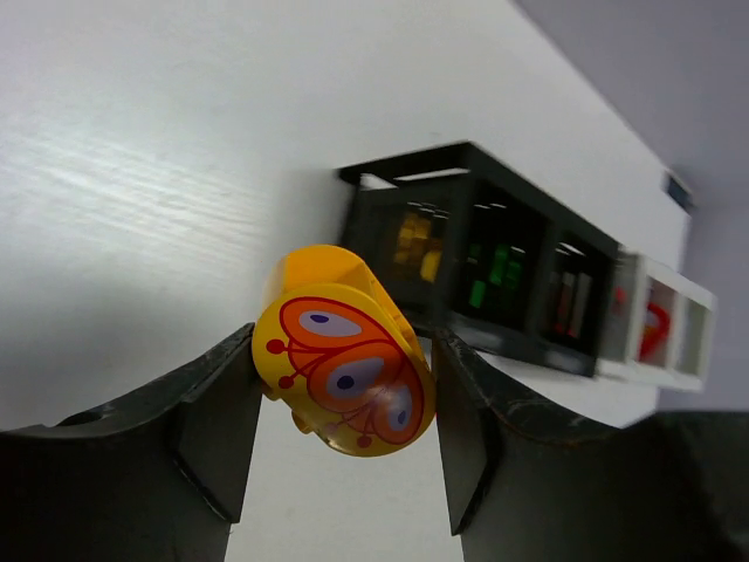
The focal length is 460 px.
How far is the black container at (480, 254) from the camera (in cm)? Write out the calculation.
Actual size ≈ 20.4 cm
Edges: (350, 210), (611, 285)
Size in the image = √((611 − 350)² + (285 − 210)²) = 272 px
Depth = focal length × actual size / size in the image = 460 × 20.4 / 272 = 34.5 cm
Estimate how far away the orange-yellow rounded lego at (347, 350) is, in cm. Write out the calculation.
Actual size ≈ 4.2 cm
Edges: (281, 399), (399, 312)
Size in the image = √((399 − 281)² + (399 − 312)²) = 147 px
Depth = focal length × actual size / size in the image = 460 × 4.2 / 147 = 13.1 cm
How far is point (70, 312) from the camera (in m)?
0.251
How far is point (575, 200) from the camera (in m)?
0.550
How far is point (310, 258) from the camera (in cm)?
13.5
